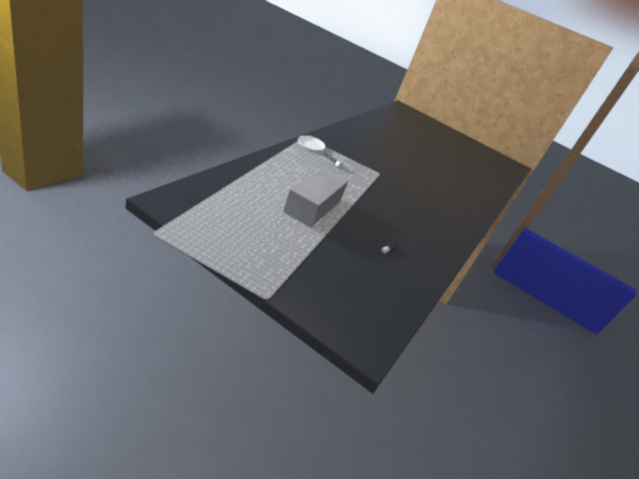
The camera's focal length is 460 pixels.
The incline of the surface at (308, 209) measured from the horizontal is 90°.
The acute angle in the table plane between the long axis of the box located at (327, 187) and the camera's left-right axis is 62°.
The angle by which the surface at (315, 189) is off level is 0°.
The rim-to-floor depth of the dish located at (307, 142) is 9mm.
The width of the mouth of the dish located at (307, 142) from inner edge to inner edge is 76mm.
